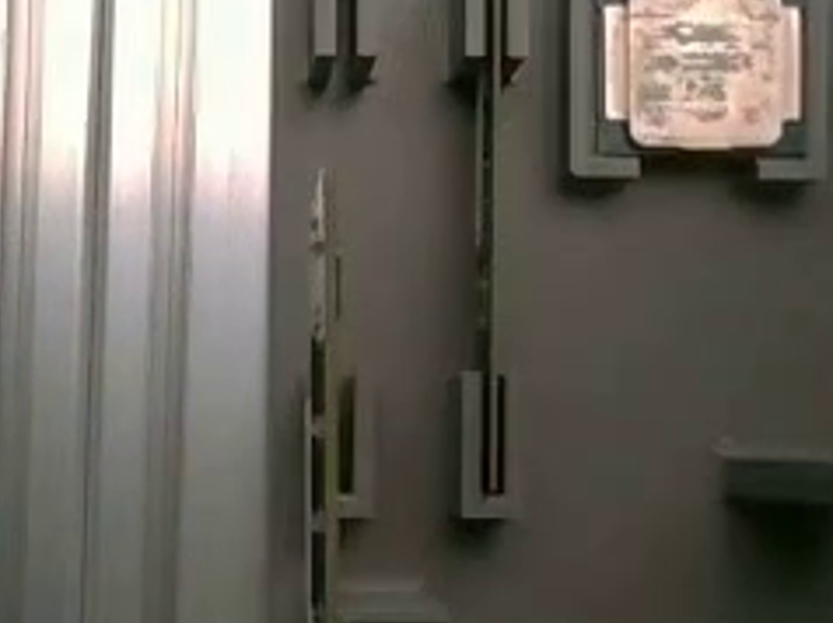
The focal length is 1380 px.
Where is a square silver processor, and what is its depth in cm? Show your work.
Position in the image: (698, 47)
Opposite edges: (607, 63), (799, 63)
Size in pixels = 799 − 607 = 192 px
Real size ≈ 4.8 cm
Depth = focal length × real size / size in pixels = 1380 × 4.8 / 192 = 34.5 cm
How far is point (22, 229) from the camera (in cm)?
35.5
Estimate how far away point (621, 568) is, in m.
0.352
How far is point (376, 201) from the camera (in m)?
0.351
